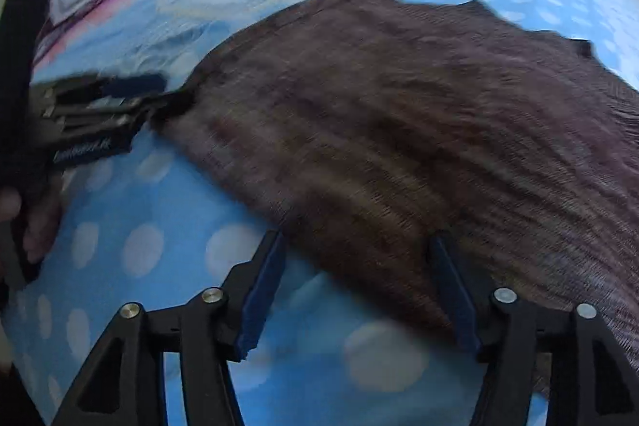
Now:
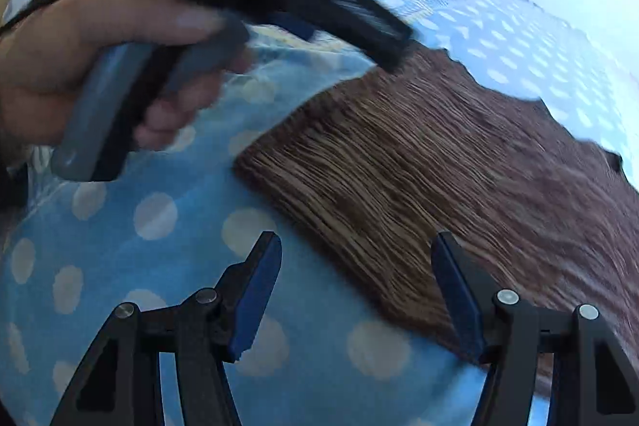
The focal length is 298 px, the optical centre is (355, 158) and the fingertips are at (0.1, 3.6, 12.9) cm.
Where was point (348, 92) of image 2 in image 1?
[237, 41]
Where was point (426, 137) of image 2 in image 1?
[313, 56]
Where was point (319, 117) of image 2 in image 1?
[211, 72]
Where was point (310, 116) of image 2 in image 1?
[203, 74]
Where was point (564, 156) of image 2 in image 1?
[502, 47]
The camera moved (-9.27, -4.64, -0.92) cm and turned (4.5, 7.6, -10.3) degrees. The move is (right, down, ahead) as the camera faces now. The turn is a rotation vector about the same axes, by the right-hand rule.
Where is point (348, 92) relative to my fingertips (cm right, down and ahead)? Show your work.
In image 1: (237, 41)
Lens distortion: significant, but it mostly cancels in the depth
Without the rotation = (237, 41) rotated by (-4.5, -7.6, 10.3) degrees = (215, 38)
Shift in x = 215 - 348 = -133 px
Pixels from centre = 215 - 355 = -140 px
Depth = (focal length * move right - pixels from centre * move ahead) / shift = (298 * (-9.27) - (-140) * (-0.92)) / (-133) = (-2762.46 - 128.8) / (-133) = -2891.26 / (-133) = 21.7 cm
Right of the camera = (x - centre x) * depth / focal length = (348 - 355) * 21.7 / 298 = -0.5 cm
Down from the camera = (y - centre y) * depth / focal length = (92 - 158) * 21.7 / 298 = -4.8 cm
From the fingertips = (right, down, depth) - fingertips = (-0.5, -4.8, 21.7) - (0.1, 3.6, 12.9) = (-0.6, -8.4, 8.8) cm
Between the fingers? no
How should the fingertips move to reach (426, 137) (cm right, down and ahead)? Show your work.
In image 1: (313, 56)
Lens distortion: small
Without the rotation = (313, 56) rotated by (-4.5, -7.6, 10.3) degrees = (291, 70)
Shift in x = 291 - 426 = -135 px
Pixels from centre = 291 - 355 = -64 px
Depth = (focal length * move right - pixels from centre * move ahead) / shift = (298 * (-9.27) - (-64) * (-0.92)) / (-135) = (-2762.46 - 58.88) / (-135) = -2821.34 / (-135) = 20.9 cm
Right of the camera ~ 5.1 cm
Down from the camera ~ -1.6 cm
From the fingertips = (right, down, depth) - fingertips = (5.1, -1.6, 20.9) - (0.1, 3.6, 12.9) = (5.0, -5.2, 8.0) cm
Between the fingers? no
